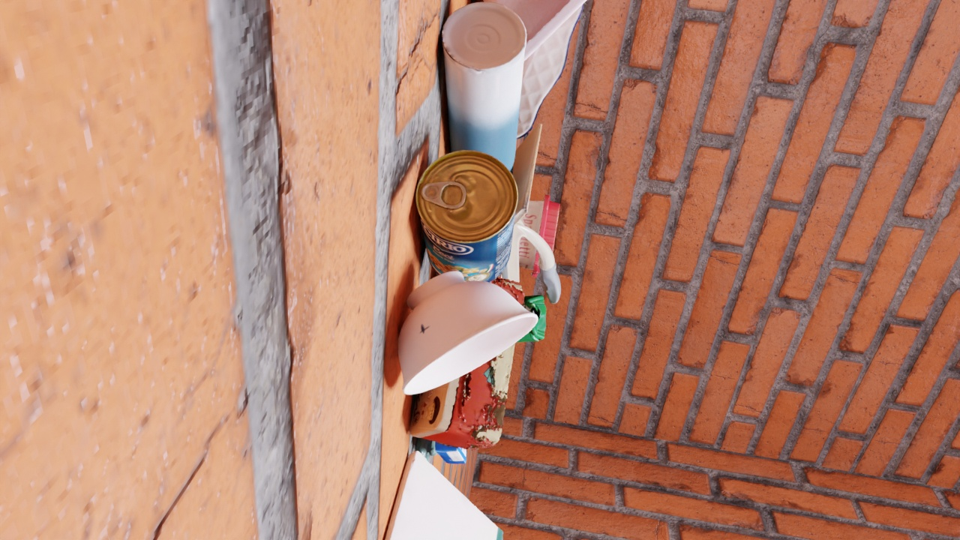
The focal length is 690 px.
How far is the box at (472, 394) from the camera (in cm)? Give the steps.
Opposite edges: (500, 276), (472, 447)
True span: about 17.2 cm
Span in pixels = sqrt((500 - 472)^2 + (447 - 276)^2) = 173 px
Depth = focal length * true span / span in pixels = 690 * 17.2 / 173 = 68.6 cm
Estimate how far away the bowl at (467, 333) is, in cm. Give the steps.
Opposite edges: (403, 392), (535, 314)
True span: about 12.0 cm
Span in pixels = sqrt((535 - 403)^2 + (392 - 314)^2) = 153 px
Depth = focal length * true span / span in pixels = 690 * 12.0 / 153 = 54.1 cm
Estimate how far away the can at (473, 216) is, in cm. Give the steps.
Opposite edges: (468, 150), (468, 280)
True span: about 10.5 cm
Span in pixels = 280 - 150 = 130 px
Depth = focal length * true span / span in pixels = 690 * 10.5 / 130 = 55.7 cm
